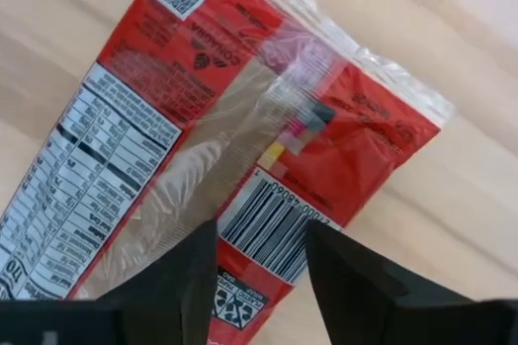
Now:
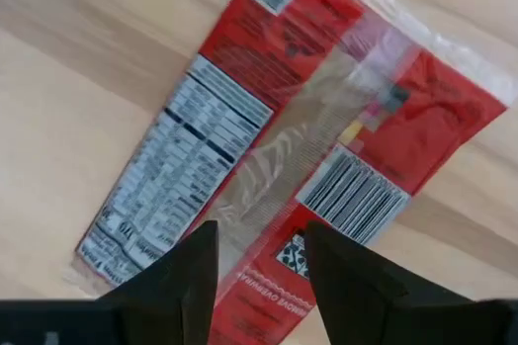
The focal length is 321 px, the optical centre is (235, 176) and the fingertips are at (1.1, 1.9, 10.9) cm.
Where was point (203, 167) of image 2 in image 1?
[103, 195]
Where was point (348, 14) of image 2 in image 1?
[266, 21]
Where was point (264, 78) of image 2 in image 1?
[171, 92]
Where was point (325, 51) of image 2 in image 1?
[241, 63]
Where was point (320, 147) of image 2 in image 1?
[237, 172]
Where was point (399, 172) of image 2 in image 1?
[327, 201]
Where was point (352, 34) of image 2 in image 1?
[271, 43]
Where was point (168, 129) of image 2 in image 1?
[60, 150]
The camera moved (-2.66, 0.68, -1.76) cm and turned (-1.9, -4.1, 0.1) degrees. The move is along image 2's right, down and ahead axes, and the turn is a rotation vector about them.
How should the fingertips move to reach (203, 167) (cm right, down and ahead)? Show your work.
Match in image 1: (103, 195)
Lens distortion: small
With the camera's turn undone = (103, 195) rotated by (1.9, 4.1, -0.1) degrees = (129, 184)
Disparity in x = 129 - 203 = -74 px
Pixels from centre = 129 - 235 = -106 px
Depth = (focal length * move right - pixels from centre * move ahead) / disparity = (321 * (-2.66) - (-106) * (-1.76)) / (-74) = (-853.86 - 186.56) / (-74) = -1040.42 / (-74) = 14.1 cm
Right of the camera = (x - centre x) * depth / focal length = (203 - 235) * 14.1 / 321 = -1.4 cm
Down from the camera = (y - centre y) * depth / focal length = (167 - 176) * 14.1 / 321 = -0.4 cm
From the fingertips = (right, down, depth) - fingertips = (-1.4, -0.4, 14.1) - (1.1, 1.9, 10.9) = (-2.5, -2.3, 3.2) cm
If I closed now, would that point be between the fingertips? no
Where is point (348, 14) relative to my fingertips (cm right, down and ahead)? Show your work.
Match in image 1: (266, 21)
Lens distortion: small
With the camera's turn undone = (266, 21) rotated by (1.9, 4.1, -0.1) degrees = (290, 6)
Disparity in x = 290 - 348 = -58 px
Pixels from centre = 290 - 235 = 55 px
Depth = (focal length * move right - pixels from centre * move ahead) / disparity = (321 * (-2.66) - 55 * (-1.76)) / (-58) = (-853.86 - (-96.8)) / (-58) = -757.06 / (-58) = 13.1 cm
Right of the camera = (x - centre x) * depth / focal length = (348 - 235) * 13.1 / 321 = 4.6 cm
Down from the camera = (y - centre y) * depth / focal length = (14 - 176) * 13.1 / 321 = -6.6 cm
From the fingertips = (right, down, depth) - fingertips = (4.6, -6.6, 13.1) - (1.1, 1.9, 10.9) = (3.5, -8.5, 2.2) cm
If I closed now, would that point be between the fingertips? no
